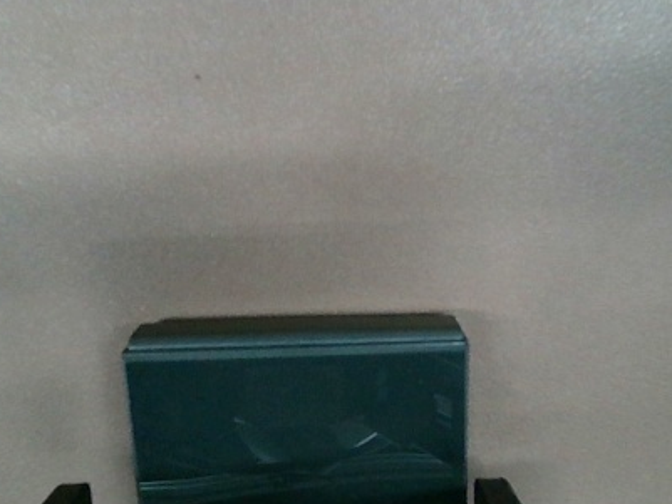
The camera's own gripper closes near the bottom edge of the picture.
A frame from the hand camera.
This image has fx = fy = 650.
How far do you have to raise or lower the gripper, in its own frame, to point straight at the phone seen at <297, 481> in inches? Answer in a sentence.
In the gripper frame, the phone seen at <297, 481>'s up/down displacement from the approach line is 0.5in up.

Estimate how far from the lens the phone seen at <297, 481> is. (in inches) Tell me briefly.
The phone seen at <297, 481> sits 5.5in from the camera.

